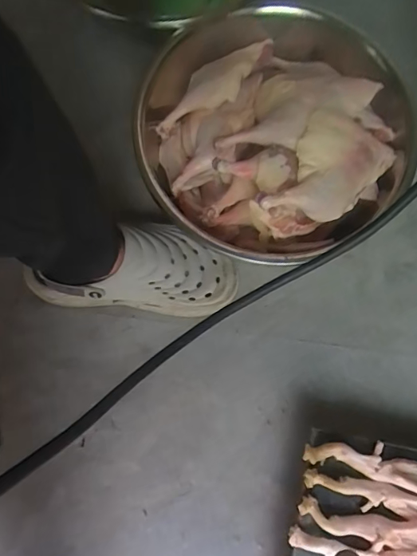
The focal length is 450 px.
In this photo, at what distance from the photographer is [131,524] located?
559 millimetres

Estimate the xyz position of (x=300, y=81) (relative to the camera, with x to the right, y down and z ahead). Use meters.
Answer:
(0.114, -0.243, 0.556)

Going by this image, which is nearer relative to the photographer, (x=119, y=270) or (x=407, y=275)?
(x=119, y=270)

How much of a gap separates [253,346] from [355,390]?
14.8cm

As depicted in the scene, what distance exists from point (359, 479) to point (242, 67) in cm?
50.7

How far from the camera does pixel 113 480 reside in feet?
1.863

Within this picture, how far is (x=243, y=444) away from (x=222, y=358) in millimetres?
115

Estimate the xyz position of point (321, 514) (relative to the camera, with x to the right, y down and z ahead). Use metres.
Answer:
(0.128, 0.267, 0.499)

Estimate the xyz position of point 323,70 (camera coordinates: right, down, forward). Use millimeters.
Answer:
(149, -269, 583)

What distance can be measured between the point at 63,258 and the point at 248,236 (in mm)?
262

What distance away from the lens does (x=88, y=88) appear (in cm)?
62.6

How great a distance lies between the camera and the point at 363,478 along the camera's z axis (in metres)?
0.504

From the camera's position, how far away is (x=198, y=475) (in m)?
0.573

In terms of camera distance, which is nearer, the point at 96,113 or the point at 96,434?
the point at 96,434

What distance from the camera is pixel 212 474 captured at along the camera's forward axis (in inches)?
22.54

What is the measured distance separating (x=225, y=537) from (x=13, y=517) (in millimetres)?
264

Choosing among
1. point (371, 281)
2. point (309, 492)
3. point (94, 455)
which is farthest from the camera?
point (371, 281)

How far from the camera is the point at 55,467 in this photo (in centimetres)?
56.4

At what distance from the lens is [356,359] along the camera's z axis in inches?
23.71

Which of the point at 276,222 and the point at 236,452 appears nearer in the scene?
the point at 276,222

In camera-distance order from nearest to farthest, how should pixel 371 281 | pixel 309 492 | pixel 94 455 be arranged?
pixel 309 492 < pixel 94 455 < pixel 371 281

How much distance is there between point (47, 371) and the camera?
0.595 meters

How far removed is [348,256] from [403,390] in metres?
0.195
